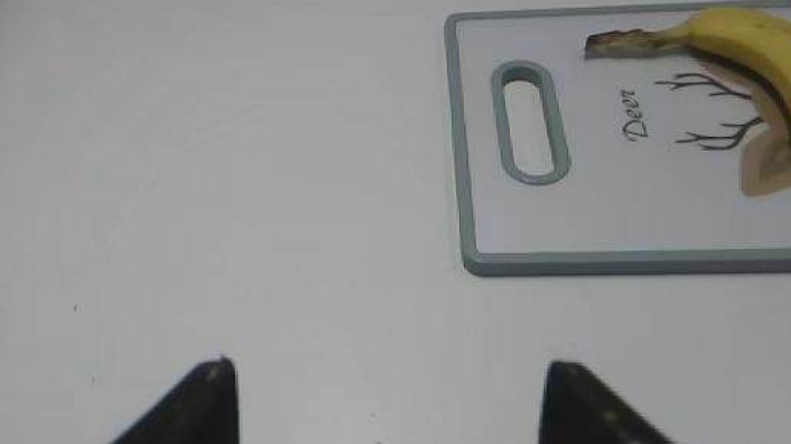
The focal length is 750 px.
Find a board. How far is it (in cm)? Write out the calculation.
Position in the image: (678, 177)
Edges: (453, 141), (785, 137)
Size in pixels = √((785 − 453)² + (141 − 137)²) = 332 px
Real size ≈ 19.5 cm
Depth = focal length × real size ÷ size in pixels = 750 × 19.5 ÷ 332 = 44.1 cm
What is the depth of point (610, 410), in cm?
10.0
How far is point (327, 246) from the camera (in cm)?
42.3
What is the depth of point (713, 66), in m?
0.496
